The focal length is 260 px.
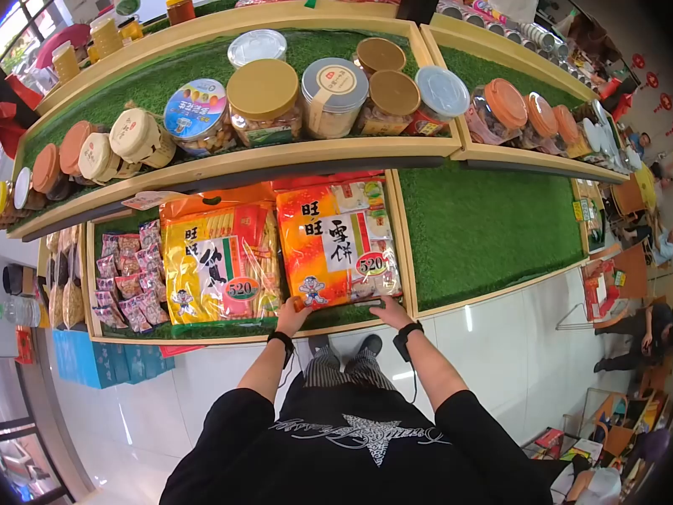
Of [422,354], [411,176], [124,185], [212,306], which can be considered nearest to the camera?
[124,185]

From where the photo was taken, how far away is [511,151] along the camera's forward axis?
0.421 metres

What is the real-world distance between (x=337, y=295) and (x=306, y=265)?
11.9cm

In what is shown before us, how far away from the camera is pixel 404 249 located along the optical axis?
0.757 meters

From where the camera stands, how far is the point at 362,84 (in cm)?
27.1

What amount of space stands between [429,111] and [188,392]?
1.638m

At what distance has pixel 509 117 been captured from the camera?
0.322m

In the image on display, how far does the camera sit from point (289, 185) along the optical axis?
2.396 feet

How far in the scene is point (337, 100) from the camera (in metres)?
0.271

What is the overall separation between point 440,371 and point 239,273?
1.853 ft

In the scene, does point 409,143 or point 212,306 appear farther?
point 212,306

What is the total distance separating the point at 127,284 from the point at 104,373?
1.524 feet

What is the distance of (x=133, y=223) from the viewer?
0.682 metres

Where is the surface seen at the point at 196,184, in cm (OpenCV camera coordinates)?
(-24.4, -11.8, 39.1)

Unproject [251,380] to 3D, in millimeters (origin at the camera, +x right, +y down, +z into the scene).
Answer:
(-138, 211, 371)

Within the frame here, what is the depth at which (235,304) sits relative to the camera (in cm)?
68.0

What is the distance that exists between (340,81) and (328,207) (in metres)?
0.458

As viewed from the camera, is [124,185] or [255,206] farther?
[255,206]

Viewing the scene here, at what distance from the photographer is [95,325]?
61.7cm

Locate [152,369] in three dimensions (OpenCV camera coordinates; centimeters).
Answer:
(-93.0, 60.6, 97.1)

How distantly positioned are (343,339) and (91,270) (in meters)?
1.258

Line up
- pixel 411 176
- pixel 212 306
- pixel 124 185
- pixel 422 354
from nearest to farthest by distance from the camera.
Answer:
pixel 124 185
pixel 422 354
pixel 212 306
pixel 411 176

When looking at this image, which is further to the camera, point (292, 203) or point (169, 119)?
point (292, 203)
